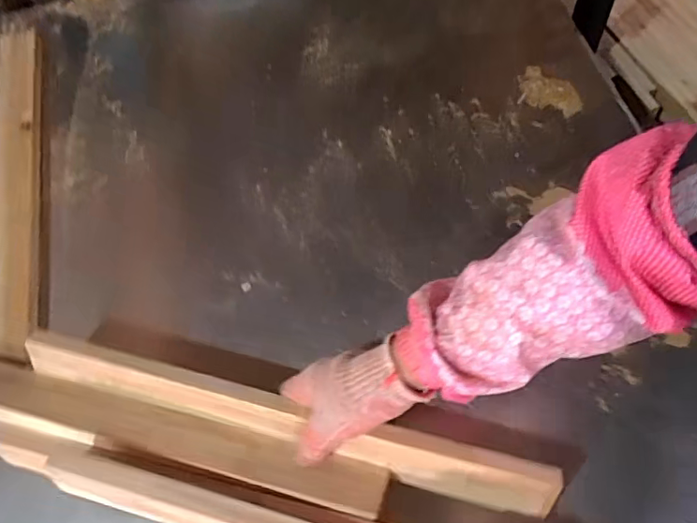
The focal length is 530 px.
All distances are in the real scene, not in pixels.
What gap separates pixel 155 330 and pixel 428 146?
379 millimetres

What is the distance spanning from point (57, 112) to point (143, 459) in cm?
48.3

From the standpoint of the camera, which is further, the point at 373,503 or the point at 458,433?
the point at 458,433

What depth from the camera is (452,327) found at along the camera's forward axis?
39.5 centimetres

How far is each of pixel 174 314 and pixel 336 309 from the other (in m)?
0.176

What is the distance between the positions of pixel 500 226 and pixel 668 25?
0.726 metres

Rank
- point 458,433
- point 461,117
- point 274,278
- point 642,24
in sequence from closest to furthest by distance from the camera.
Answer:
point 458,433, point 274,278, point 461,117, point 642,24

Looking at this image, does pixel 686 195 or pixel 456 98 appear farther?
pixel 456 98

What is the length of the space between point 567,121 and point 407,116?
0.658ft

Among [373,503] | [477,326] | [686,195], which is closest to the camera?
[686,195]

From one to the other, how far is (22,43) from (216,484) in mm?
693

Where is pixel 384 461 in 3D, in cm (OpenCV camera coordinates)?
(3.2, 17.6, 46.1)

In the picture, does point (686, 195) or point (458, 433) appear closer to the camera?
point (686, 195)

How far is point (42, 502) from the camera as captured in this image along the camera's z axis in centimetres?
52.1

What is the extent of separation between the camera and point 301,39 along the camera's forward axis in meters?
0.755

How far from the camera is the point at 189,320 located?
58.6 cm

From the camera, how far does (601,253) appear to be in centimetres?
32.2

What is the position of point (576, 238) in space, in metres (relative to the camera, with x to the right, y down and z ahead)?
(0.146, -0.015, 0.330)

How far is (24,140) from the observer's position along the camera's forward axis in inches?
28.03

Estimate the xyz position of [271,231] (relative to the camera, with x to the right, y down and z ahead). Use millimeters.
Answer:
(-88, -34, 619)

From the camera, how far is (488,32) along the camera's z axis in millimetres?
683

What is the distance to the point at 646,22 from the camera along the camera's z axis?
3.271ft

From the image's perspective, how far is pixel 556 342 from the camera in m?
0.376
